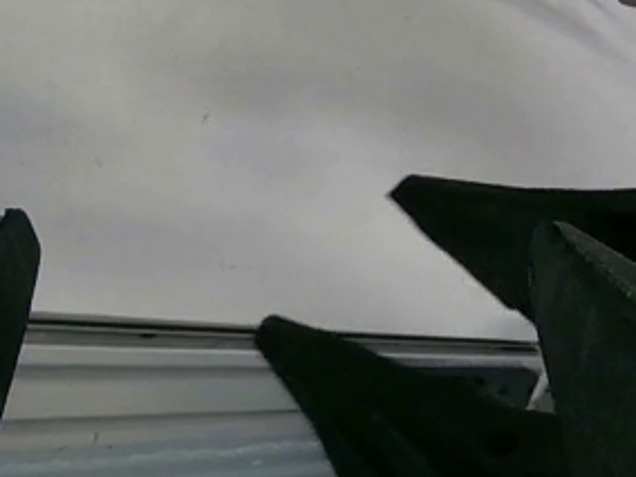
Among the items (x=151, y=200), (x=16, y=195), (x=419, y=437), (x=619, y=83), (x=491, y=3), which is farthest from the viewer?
(x=619, y=83)

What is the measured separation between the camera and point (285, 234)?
49.8cm

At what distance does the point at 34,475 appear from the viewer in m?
0.452

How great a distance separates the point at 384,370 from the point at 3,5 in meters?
0.223

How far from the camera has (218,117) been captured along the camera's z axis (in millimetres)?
431

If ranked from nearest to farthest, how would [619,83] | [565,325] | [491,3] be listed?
[565,325], [491,3], [619,83]

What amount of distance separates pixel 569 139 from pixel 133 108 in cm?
37.2

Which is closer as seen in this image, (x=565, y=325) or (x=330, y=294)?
(x=565, y=325)

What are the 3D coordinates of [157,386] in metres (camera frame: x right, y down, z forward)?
(-0.086, 0.078, 0.484)

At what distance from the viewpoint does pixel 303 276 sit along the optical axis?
1.715ft

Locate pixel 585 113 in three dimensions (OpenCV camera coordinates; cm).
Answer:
(20.0, -9.4, 64.9)

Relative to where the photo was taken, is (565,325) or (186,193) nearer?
(565,325)

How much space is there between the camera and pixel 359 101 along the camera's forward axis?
49.2cm

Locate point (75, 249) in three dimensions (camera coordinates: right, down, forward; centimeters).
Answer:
(-11.3, 0.5, 41.2)

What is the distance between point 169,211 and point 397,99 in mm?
156

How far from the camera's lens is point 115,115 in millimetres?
393

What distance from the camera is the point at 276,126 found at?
0.460 metres

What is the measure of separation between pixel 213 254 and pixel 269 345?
236 mm

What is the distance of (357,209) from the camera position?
0.529m

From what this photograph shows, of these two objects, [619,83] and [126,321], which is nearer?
[126,321]

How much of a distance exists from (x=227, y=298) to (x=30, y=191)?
141mm

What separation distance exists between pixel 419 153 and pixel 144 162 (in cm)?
19.6

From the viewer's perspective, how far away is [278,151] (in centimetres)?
46.8
